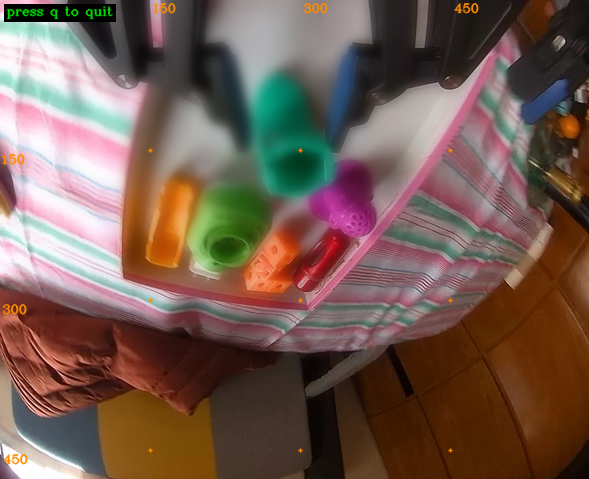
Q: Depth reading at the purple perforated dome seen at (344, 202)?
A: approximately 16.8 cm
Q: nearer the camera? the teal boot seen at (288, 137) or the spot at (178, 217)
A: the teal boot seen at (288, 137)
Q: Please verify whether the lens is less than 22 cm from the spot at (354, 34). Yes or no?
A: yes
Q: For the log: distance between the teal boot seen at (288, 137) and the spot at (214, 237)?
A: approximately 7.6 cm
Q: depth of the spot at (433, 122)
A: approximately 16.0 cm
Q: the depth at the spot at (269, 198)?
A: approximately 18.4 cm
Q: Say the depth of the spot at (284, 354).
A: approximately 93.1 cm
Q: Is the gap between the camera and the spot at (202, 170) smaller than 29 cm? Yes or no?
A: yes
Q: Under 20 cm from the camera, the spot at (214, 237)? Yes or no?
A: yes
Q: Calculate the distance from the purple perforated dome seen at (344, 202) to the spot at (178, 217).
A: approximately 11.5 cm
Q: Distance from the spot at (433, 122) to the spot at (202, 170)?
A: approximately 18.1 cm
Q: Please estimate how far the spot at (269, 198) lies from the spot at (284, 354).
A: approximately 89.7 cm
